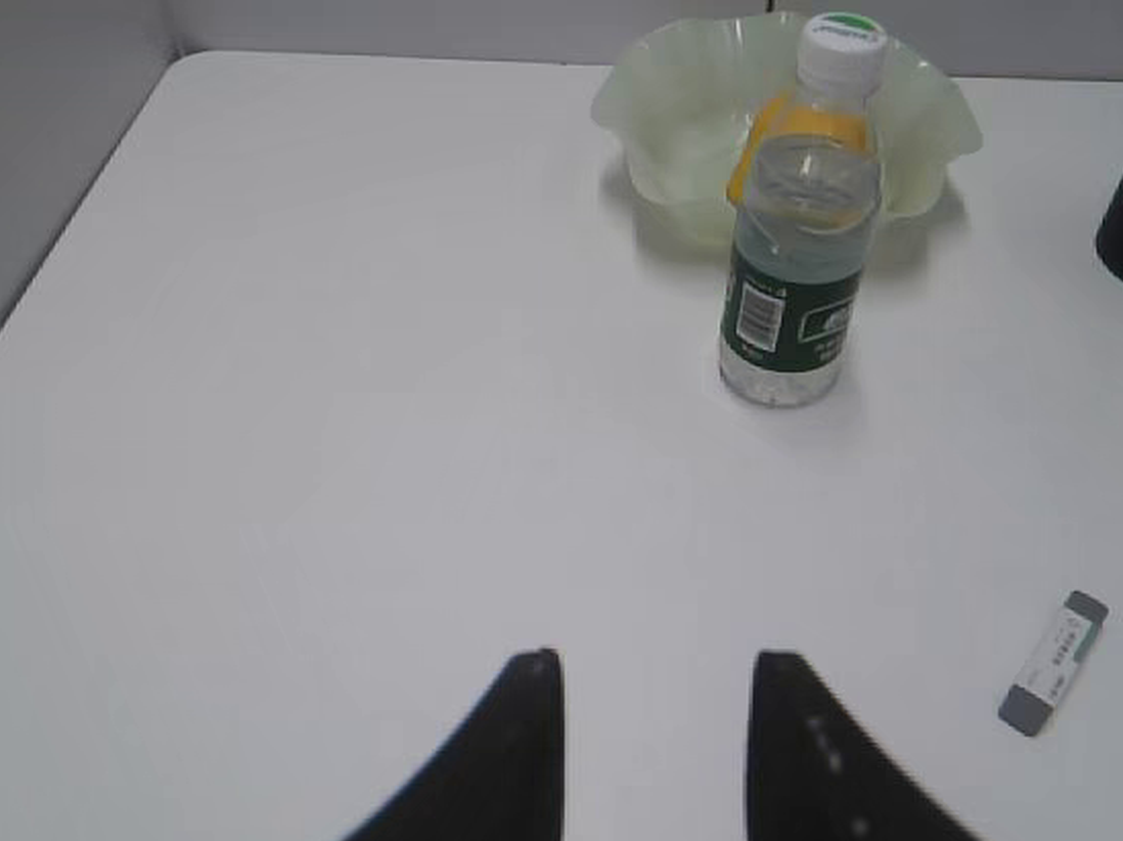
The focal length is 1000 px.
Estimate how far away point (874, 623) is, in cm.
40.0
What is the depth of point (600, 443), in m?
0.458
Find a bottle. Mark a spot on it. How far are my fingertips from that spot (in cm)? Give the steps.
Where the fingertips would meet: at (654, 752), depth ≈ 12.0 cm
Bottle: at (806, 179), depth ≈ 39.5 cm
Forward = object depth − fingertip depth = 39.5 − 12.0 = 27.5 cm
Right of the fingertips ≈ 6.6 cm
Down from the fingertips ≈ -14.4 cm
Total distance = √(forward² + right² + down²) = √(27.5² + 6.6² + (-14.4)²) = 31.7 cm
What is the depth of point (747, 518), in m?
0.432
